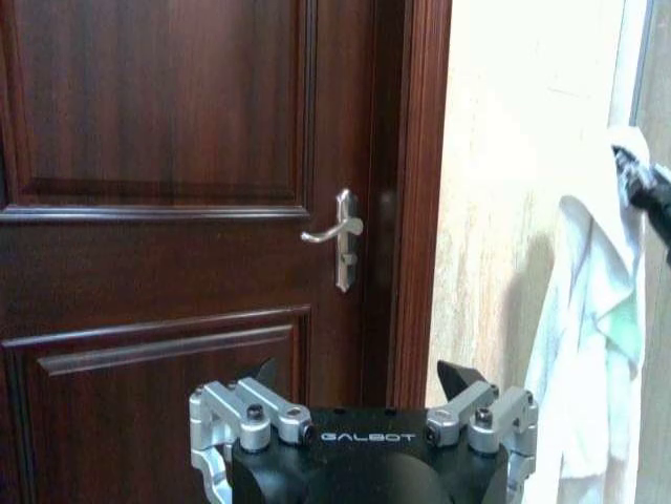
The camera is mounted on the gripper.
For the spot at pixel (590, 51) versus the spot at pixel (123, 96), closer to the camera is the spot at pixel (123, 96).
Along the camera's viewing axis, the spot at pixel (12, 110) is 0.465 m out.
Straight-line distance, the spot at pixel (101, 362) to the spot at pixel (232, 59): 0.428 m.
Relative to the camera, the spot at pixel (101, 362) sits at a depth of 0.547 m.
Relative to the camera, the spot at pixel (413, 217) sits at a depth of 0.613 m.
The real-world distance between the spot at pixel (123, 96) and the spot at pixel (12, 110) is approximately 0.133 m.
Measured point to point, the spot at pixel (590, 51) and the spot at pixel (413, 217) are 0.549 m apart.
